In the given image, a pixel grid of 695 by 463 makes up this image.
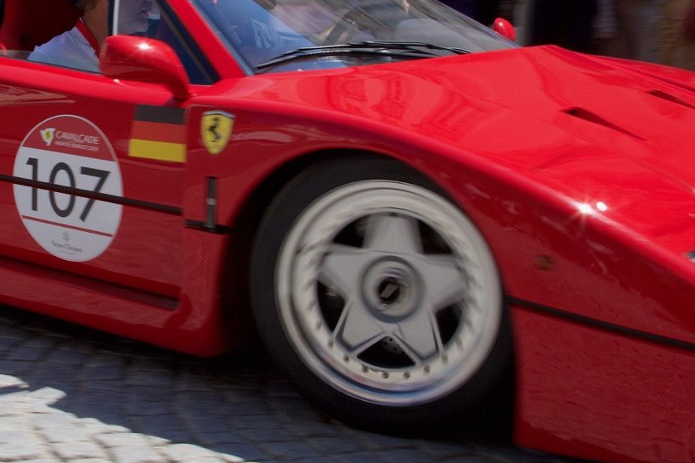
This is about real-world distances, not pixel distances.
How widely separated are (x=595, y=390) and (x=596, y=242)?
0.31m

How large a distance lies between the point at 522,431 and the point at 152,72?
1.24m

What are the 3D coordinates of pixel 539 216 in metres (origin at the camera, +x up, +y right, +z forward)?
(0.03, 0.39, 2.75)

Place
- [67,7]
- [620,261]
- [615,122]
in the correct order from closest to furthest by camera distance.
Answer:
1. [620,261]
2. [615,122]
3. [67,7]

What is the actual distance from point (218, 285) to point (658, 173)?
106 cm

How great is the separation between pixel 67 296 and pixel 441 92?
115cm

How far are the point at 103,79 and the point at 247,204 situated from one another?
2.12 ft

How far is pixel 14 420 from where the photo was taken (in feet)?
10.4

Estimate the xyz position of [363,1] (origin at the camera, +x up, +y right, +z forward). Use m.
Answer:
(0.68, 0.05, 3.94)

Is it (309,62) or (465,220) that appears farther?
(309,62)

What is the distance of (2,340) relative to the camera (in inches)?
150

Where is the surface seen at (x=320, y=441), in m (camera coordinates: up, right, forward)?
(-0.48, -0.06, 3.10)

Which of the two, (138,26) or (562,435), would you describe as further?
(138,26)

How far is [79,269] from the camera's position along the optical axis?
3574 mm

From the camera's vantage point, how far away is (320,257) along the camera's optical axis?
3114 millimetres

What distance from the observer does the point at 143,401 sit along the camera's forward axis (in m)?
3.34

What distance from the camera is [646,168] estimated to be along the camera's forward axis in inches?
117

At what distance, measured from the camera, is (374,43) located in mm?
3693

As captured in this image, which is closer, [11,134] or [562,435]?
[562,435]

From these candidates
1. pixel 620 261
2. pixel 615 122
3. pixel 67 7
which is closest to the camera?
pixel 620 261

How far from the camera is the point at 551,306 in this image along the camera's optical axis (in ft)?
9.06

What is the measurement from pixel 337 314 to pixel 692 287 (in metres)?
0.84

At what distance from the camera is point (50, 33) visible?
389cm
